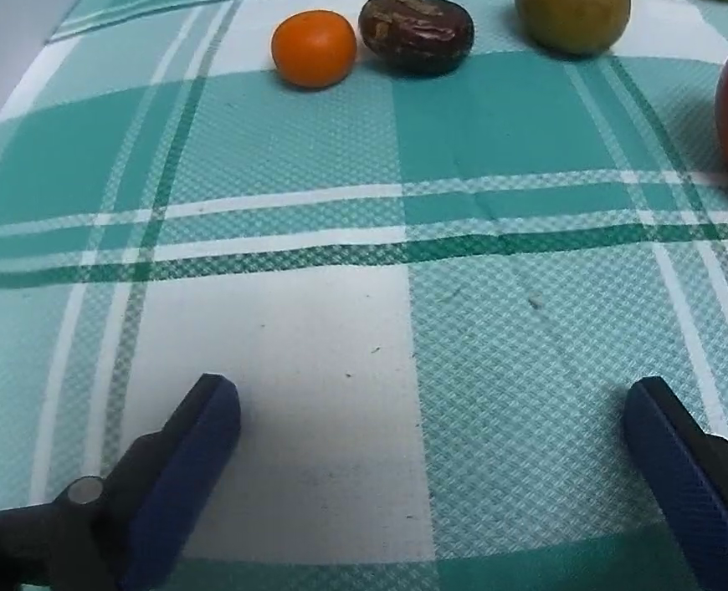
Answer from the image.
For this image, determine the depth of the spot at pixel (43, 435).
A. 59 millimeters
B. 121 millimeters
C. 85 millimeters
B
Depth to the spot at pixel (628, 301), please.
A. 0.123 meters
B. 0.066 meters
A
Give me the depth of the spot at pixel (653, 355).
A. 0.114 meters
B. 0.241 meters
A
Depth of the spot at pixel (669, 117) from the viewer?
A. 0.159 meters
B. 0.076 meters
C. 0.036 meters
A
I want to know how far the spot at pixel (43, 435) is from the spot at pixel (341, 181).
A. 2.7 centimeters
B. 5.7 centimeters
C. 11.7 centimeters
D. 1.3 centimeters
C
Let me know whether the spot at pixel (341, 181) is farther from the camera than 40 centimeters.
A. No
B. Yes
A
